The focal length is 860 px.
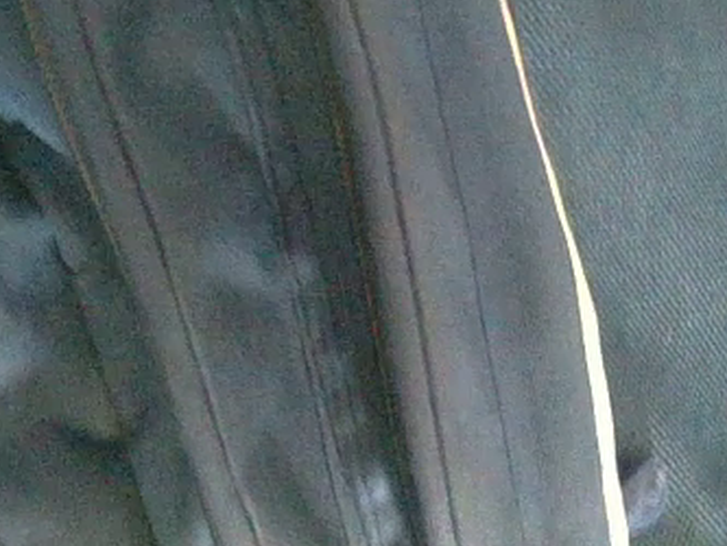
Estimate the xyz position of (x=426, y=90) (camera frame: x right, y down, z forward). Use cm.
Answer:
(1.0, -2.8, 13.6)

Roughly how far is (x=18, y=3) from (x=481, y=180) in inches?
3.09

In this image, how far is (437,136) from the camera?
0.137 metres

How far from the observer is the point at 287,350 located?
0.144 metres

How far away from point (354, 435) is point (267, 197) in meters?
0.043

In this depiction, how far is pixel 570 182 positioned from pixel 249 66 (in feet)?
0.259

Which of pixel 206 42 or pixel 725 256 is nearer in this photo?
pixel 206 42

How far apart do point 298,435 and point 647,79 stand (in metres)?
0.120

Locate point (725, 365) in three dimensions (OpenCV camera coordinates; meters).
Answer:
(0.087, 0.022, 0.203)

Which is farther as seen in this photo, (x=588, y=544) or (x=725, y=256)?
(x=725, y=256)

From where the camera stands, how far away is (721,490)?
200 mm

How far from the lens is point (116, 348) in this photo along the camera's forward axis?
0.143 meters

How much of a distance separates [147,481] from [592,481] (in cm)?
7.8

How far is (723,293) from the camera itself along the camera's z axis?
205mm

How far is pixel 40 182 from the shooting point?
14.1cm

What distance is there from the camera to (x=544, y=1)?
18.4 cm

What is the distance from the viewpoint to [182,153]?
0.441 ft

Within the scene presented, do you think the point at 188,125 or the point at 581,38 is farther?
the point at 581,38

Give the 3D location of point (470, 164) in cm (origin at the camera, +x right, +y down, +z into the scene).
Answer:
(1.7, -1.7, 13.9)

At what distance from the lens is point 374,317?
14.2 cm

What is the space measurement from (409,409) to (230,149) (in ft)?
0.169
